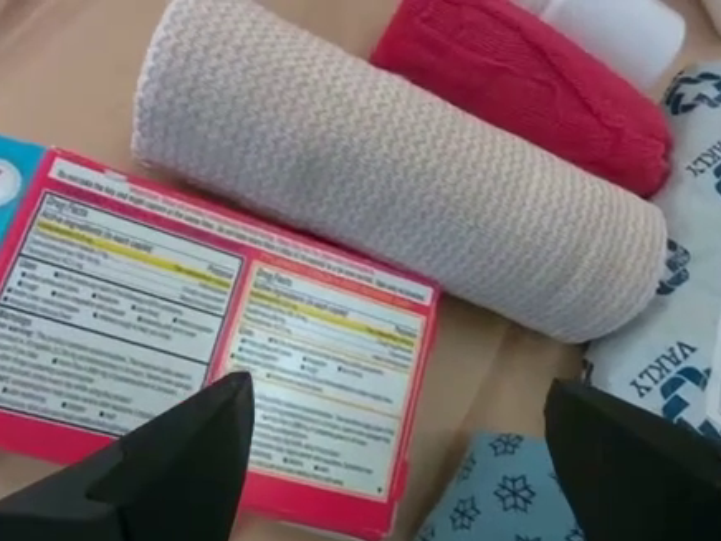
Q: In a mirrored, selfie-style preview of this shot, which way from the beige roll located at (397, 167) is the red roll located at (530, 75): left or right?
A: left
B: right
A: A: left
Q: Hit the small red-and-blue box located at (149, 323) from its right side, as seen in the image: would it move toward the picture's middle?
A: no
B: yes
A: A: no
Q: To open up the sideways distance to the red roll located at (530, 75), should the arm shift right or left as seen by the wrist camera?
A: left
B: right
A: A: left
